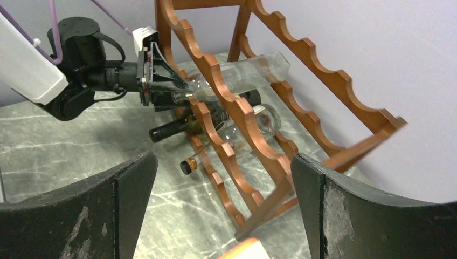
How far is it from the fingertips to the dark bottle?
(A) 9 inches
(B) 14 inches
(C) 5 inches
(D) 3 inches
=> (B)
Quick check: fingertips to the rack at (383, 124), along the approach axis, how far?
(A) 4 inches
(B) 6 inches
=> (B)
Which way, and how far, should the hand shift sideways to be centered on the rack?
(A) 9 inches right
(B) 9 inches left
=> (A)
